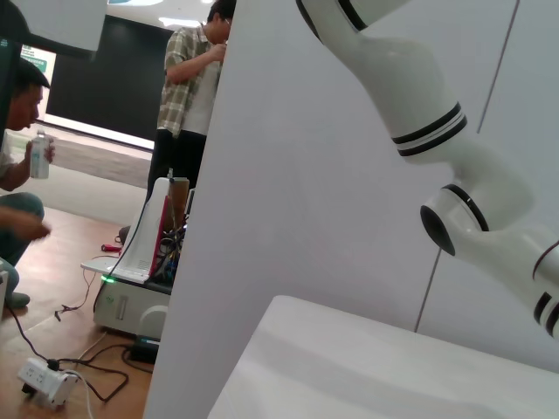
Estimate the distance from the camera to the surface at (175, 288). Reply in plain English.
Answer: It's roughly 0.812 m from the lens.
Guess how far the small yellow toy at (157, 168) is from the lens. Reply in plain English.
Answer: I can't tell, because I don't see any small yellow toy.
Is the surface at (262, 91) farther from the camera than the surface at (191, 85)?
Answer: Nope.
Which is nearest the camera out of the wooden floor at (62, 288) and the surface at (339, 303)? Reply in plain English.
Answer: The surface at (339, 303) is closer to the camera.
